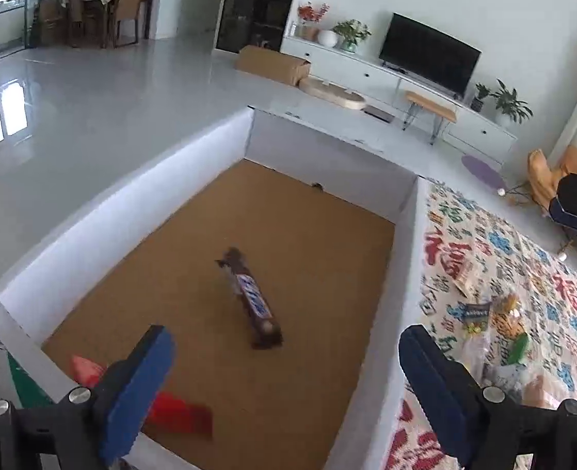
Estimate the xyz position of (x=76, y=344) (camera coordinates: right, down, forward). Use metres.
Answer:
(-0.177, 0.090, 0.211)

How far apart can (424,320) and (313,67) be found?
2879mm

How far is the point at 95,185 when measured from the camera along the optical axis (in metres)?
1.218

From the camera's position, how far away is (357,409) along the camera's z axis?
0.706 ft

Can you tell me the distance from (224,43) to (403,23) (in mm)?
1825

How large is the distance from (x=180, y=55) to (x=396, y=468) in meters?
3.610

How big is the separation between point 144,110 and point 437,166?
2.018 m

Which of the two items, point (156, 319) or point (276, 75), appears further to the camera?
point (276, 75)

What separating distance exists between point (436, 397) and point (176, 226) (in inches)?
12.67

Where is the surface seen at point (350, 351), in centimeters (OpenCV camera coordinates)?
(5.8, 10.8, 28.0)

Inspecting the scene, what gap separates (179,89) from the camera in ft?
7.002

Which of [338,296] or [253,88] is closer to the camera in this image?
[338,296]

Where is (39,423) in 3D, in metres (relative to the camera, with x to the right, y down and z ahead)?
(-0.060, 0.045, 0.049)

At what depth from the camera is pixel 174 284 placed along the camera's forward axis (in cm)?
28.7

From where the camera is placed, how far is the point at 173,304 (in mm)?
270

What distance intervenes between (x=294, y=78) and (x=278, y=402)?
108.72 inches

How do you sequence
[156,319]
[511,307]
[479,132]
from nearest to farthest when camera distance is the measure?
[156,319] → [511,307] → [479,132]

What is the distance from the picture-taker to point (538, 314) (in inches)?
15.42

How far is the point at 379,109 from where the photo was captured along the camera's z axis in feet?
8.633

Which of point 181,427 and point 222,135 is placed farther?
point 222,135

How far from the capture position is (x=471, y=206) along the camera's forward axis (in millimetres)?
590

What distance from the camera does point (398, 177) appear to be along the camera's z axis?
0.439 metres

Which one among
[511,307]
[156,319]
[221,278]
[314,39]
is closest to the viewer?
[156,319]
